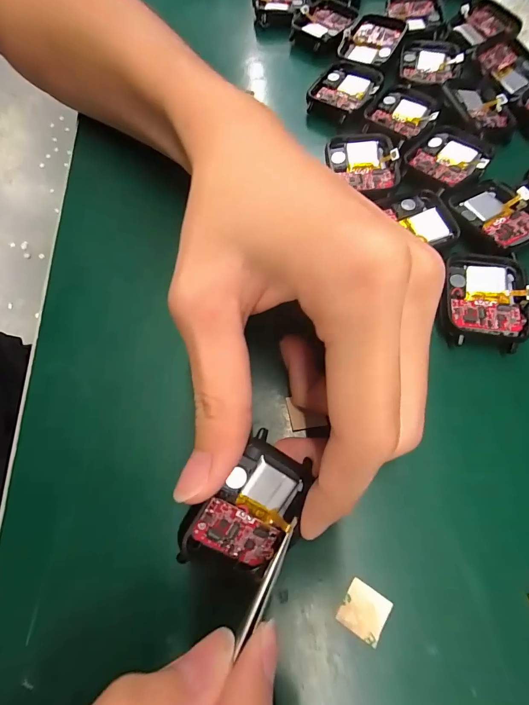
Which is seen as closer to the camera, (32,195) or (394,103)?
(394,103)

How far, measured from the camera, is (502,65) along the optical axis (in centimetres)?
21.0

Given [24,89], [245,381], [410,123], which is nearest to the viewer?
[245,381]

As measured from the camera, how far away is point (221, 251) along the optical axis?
0.107 m

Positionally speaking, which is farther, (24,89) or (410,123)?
(24,89)

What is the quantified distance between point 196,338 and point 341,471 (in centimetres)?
6.0

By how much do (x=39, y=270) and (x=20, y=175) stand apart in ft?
1.588

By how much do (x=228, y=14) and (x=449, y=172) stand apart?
0.859 ft

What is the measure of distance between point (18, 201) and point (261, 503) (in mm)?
1607

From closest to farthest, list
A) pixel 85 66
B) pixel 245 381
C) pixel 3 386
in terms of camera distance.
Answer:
pixel 245 381, pixel 85 66, pixel 3 386

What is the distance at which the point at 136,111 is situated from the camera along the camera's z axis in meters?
0.162

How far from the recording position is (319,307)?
89 mm

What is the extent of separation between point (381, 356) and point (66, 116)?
1.726 m

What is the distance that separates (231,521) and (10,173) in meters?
1.707

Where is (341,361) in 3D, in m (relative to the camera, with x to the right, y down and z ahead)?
(0.020, 0.002, 0.089)

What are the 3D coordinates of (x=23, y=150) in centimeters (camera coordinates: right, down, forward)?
(-93.2, -78.2, 130.3)

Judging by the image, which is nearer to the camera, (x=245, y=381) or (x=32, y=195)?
(x=245, y=381)

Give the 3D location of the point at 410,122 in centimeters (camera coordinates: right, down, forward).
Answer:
(8.6, -13.6, 19.8)

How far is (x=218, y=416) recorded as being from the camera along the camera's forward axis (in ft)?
0.342

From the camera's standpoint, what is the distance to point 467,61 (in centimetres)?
20.9

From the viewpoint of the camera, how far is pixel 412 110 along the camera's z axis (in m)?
0.202

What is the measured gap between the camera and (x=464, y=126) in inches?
7.51

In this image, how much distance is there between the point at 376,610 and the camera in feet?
0.392
